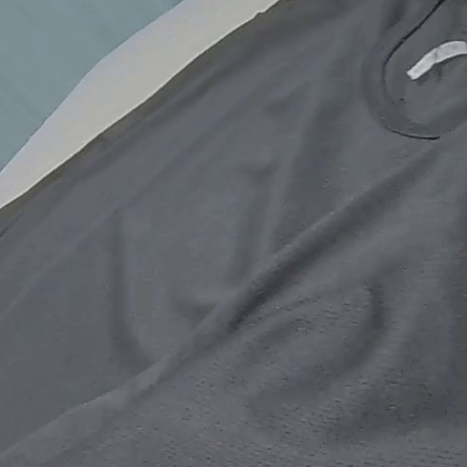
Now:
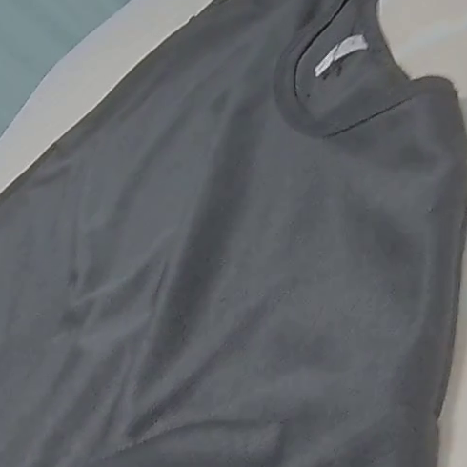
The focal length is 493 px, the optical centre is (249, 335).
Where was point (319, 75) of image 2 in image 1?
[415, 79]
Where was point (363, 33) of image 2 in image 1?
[464, 39]
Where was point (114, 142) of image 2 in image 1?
[168, 135]
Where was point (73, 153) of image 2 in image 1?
[120, 145]
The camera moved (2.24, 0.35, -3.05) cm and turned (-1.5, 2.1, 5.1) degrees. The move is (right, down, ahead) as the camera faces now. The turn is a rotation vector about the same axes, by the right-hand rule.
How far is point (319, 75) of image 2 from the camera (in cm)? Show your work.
In image 1: (415, 79)
Lens distortion: too large to triangulate
Estimated depth ≈ 23.8 cm
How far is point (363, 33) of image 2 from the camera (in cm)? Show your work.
In image 1: (464, 39)
Lens distortion: too large to triangulate
Estimated depth ≈ 23.6 cm
